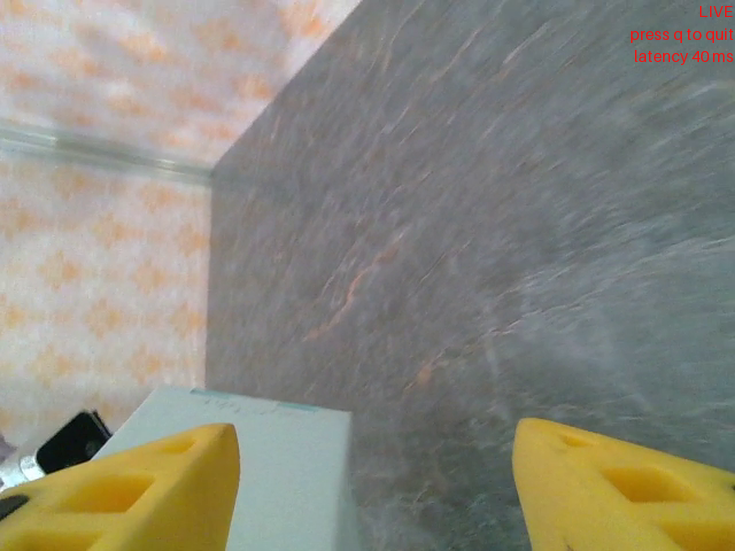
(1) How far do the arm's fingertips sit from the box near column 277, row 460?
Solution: approx. 11.9 centimeters
